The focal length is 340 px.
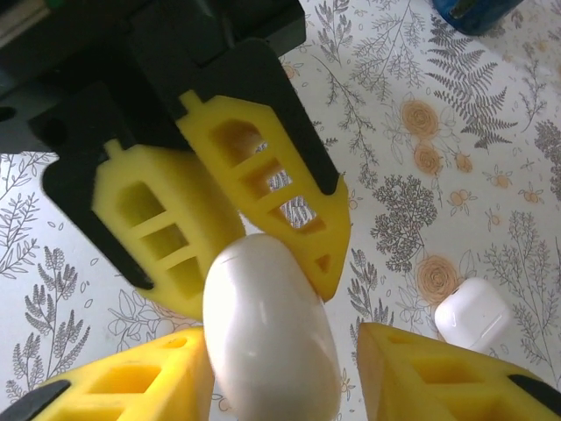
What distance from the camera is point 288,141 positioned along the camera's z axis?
77 millimetres

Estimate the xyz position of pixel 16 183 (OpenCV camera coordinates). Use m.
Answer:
(-0.166, -0.016, 0.211)

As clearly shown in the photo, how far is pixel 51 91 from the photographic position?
0.072 meters

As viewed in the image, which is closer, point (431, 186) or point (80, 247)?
point (80, 247)

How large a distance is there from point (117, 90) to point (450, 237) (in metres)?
0.280

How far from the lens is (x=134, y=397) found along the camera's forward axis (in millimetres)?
59

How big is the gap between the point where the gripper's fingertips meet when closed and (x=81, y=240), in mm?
174

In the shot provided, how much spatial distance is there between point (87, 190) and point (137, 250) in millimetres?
18

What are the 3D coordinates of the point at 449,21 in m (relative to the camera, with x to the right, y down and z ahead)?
(0.177, -0.201, 0.361)

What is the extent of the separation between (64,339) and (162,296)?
5.81 inches

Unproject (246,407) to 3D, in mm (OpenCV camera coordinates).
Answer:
(-7, 40, 69)

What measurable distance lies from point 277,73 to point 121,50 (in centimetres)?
3.4

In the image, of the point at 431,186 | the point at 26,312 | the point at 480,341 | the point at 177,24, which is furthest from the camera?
the point at 431,186

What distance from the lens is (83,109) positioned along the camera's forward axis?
0.073 metres

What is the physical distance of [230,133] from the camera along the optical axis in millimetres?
79

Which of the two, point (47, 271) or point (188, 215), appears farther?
point (47, 271)

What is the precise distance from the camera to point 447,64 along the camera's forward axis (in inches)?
13.71

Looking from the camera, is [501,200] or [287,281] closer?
[287,281]

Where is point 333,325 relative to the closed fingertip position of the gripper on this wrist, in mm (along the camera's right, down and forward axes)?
(34, 45, 145)

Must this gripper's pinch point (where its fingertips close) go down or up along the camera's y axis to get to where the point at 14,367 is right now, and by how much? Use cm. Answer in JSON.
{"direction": "down", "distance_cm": 5.0}

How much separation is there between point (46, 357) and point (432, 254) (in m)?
0.273

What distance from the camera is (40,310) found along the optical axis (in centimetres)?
19.5

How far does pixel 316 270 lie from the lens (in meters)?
0.091

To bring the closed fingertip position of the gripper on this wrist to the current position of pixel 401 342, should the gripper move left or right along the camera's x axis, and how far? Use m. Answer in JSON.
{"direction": "right", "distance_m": 0.026}

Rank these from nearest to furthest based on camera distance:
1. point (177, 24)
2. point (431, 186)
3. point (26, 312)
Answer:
point (177, 24), point (26, 312), point (431, 186)

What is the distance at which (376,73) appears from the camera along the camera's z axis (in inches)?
12.52
